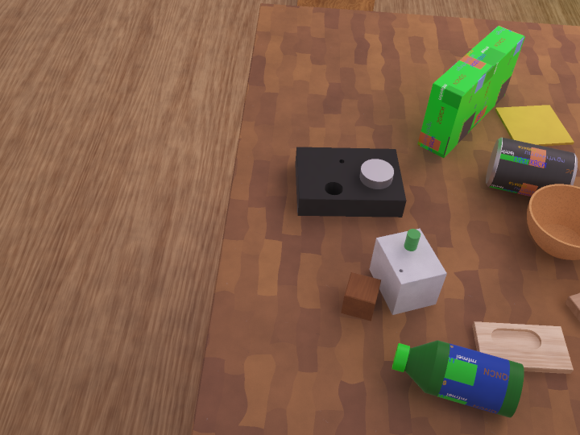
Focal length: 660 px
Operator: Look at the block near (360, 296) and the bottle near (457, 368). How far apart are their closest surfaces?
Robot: Approx. 5.5 cm
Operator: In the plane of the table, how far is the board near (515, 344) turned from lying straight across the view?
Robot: Approx. 2°
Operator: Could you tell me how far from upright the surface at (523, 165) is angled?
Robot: Approx. 46°
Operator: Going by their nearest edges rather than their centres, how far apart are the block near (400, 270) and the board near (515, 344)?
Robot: Approx. 5.1 cm
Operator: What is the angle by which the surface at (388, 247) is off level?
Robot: Approx. 0°
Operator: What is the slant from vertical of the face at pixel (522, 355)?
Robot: Approx. 90°
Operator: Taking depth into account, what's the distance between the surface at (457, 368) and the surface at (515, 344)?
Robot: Approx. 12.6 cm
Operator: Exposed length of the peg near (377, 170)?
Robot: Approx. 1.5 cm
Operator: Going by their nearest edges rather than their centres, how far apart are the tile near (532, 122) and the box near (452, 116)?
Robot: Approx. 0.5 cm
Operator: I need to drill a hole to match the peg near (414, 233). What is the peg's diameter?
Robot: Approx. 1.6 cm
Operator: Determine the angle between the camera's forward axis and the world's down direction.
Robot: Approx. 43°
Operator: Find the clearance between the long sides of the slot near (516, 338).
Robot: Approx. 2.8 cm
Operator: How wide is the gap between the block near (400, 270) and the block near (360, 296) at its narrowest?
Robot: Approx. 0.8 cm
